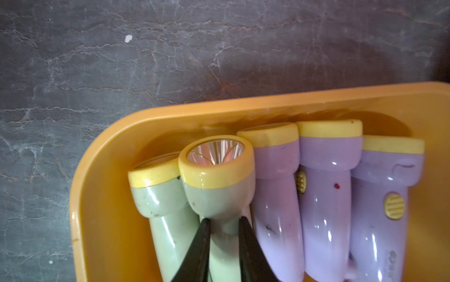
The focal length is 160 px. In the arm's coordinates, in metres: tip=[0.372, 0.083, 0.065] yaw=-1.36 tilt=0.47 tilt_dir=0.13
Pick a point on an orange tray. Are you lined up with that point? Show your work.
Orange tray: pixel (402, 110)
Going straight down, the gripper lands at: (223, 228)
Error right in the image: about 0.128 m
Error up in the image: about 0.071 m
Image right, in the arm's axes = (cos(yaw), sin(yaw)) = (cos(-1.36), sin(-1.36)) = (0.209, -0.978)
Image up, in the arm's axes = (-sin(yaw), cos(yaw)) = (0.978, 0.209)
Move = error right * image right + error up * image up = 0.128 * (0.209, -0.978) + 0.071 * (0.978, 0.209) = (0.096, -0.110) m
Target = tip + move = (0.372, 0.083) + (0.096, -0.110) = (0.468, -0.027) m
Length of the move = sqrt(0.096^2 + (-0.110)^2) = 0.146 m
Lined up (within 0.02 m)? 0.146 >= 0.02, so no
